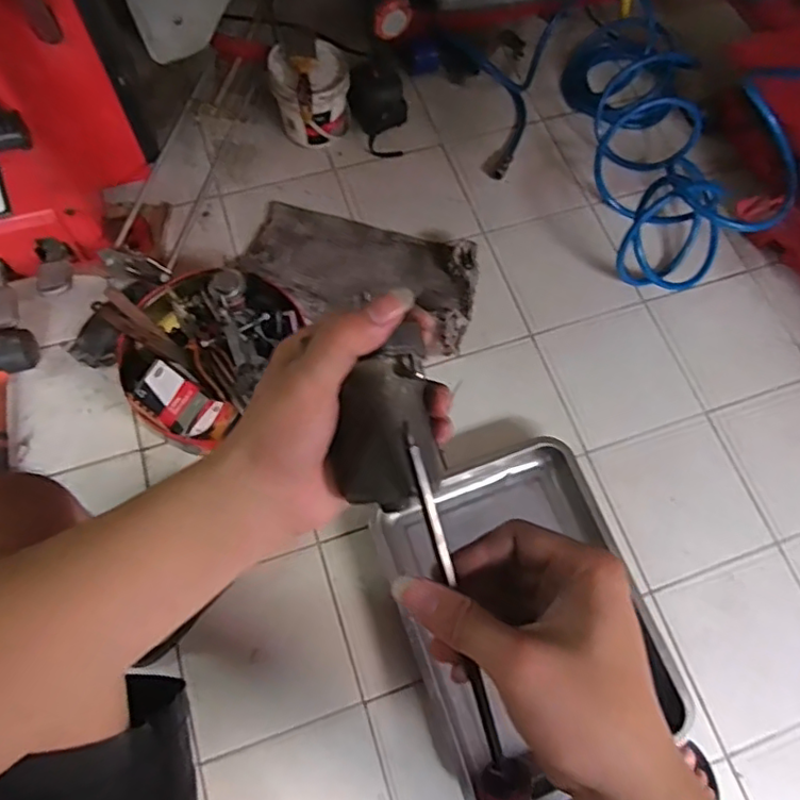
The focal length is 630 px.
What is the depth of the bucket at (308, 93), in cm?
102.9
